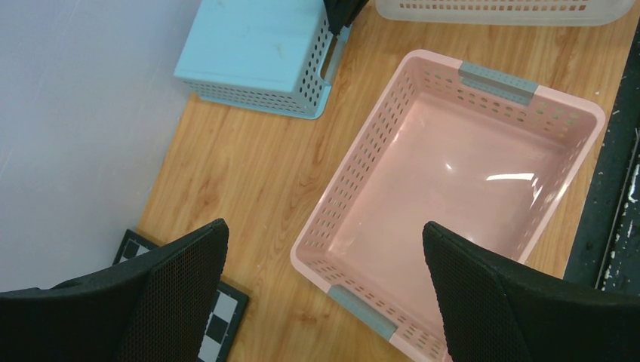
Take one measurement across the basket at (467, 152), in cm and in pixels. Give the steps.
Actual size ≈ 29.7 cm
Opposite edges: (366, 324), (513, 76)
Size in the image = √((513 − 366)² + (324 − 76)²) = 288 px
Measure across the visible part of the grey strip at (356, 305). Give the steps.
Actual size ≈ 7.7 cm
Opposite edges: (332, 287), (392, 333)
Size in the image = √((392 − 332)² + (333 − 287)²) = 76 px
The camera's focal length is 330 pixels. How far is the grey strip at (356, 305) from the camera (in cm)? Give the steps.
Distance from the camera = focal length × actual size ÷ size in the image = 330 × 7.7 ÷ 76 = 33.4 cm
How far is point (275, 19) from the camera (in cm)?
52.4
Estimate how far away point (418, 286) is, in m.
0.408
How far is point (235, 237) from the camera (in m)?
0.563
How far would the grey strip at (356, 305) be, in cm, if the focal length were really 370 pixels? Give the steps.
Distance from the camera = focal length × actual size ÷ size in the image = 370 × 7.7 ÷ 76 = 37.5 cm
